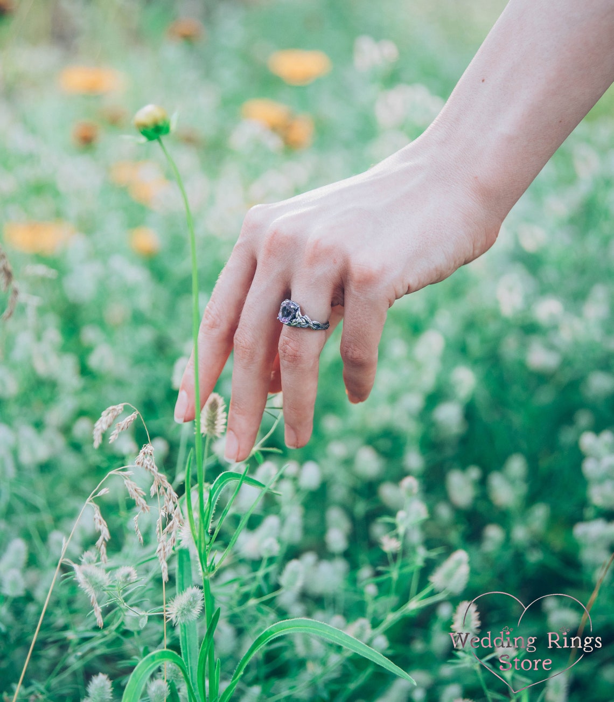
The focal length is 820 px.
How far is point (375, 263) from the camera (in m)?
0.36
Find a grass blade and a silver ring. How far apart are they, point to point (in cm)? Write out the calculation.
Grass blade: at (191, 625), depth ≈ 35.0 cm
Silver ring: at (298, 318), depth ≈ 36.9 cm
Gap in the image plane ≈ 14.0 cm
Depth gap = 36.9 - 35.0 = 1.9 cm
Distance = √(gap in the image plane² + depth gap²) = √(14.0² + 1.9²) = 14.1 cm
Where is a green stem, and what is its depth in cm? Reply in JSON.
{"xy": [200, 458], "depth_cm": 32.6}
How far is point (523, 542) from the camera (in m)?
0.51
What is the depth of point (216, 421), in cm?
37.6
